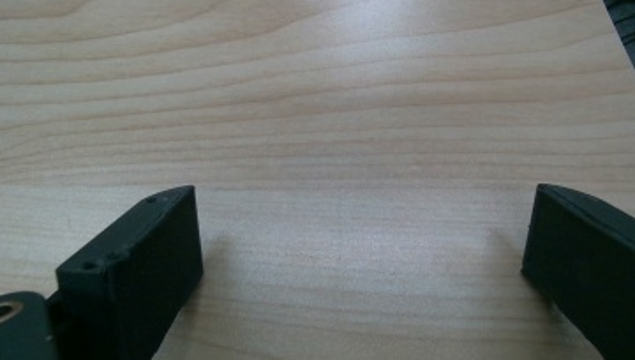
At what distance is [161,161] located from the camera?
117 mm

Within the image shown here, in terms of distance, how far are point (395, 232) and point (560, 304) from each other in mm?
41

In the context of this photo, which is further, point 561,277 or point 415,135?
point 415,135

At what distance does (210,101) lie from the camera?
12.8cm

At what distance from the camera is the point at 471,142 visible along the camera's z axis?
0.117 m

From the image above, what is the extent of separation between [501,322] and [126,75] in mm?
139

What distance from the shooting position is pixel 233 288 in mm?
99

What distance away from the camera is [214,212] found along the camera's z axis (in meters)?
0.109

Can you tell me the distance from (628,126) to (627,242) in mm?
80

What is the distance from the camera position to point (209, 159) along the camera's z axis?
117 millimetres

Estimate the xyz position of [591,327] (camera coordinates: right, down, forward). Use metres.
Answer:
(0.050, 0.027, 0.067)

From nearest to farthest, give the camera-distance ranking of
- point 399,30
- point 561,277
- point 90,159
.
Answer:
1. point 561,277
2. point 90,159
3. point 399,30

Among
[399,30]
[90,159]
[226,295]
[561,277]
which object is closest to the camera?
[561,277]

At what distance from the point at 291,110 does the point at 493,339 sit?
8.6 cm

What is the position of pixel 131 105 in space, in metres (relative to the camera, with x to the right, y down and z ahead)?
(-0.061, -0.025, 0.128)

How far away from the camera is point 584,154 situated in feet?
0.370

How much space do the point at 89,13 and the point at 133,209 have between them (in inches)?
4.50

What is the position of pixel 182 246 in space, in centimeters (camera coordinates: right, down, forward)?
(-2.8, 1.4, 8.0)

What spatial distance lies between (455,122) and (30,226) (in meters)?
0.128

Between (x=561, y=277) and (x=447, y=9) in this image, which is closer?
(x=561, y=277)

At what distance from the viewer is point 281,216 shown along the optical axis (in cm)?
10.7

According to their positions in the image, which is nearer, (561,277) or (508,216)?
(561,277)

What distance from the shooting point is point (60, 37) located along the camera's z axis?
0.144 m
